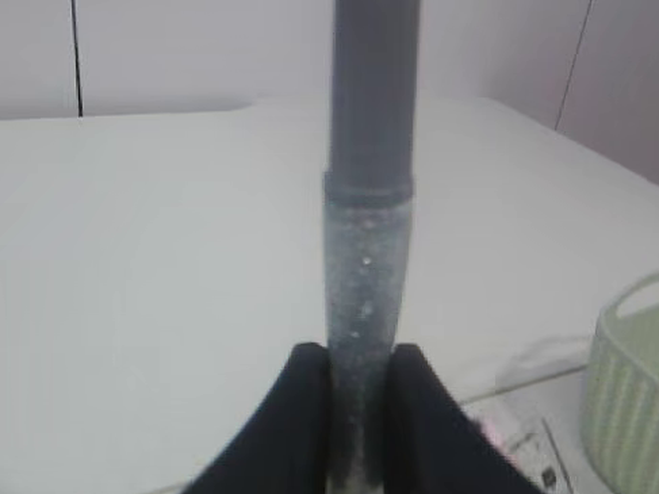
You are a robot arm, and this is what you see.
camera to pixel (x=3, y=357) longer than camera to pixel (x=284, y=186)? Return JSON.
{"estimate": false}

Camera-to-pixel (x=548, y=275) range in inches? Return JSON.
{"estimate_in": 23.3}

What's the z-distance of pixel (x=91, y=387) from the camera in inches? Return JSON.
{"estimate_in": 16.4}

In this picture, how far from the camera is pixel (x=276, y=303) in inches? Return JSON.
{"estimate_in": 20.1}

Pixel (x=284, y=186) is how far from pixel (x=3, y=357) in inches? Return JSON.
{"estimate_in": 13.2}

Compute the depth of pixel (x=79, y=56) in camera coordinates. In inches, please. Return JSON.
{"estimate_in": 31.4}

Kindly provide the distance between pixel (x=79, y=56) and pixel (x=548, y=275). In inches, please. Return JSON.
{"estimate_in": 23.3}

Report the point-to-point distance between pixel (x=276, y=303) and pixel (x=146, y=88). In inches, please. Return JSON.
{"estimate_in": 18.0}

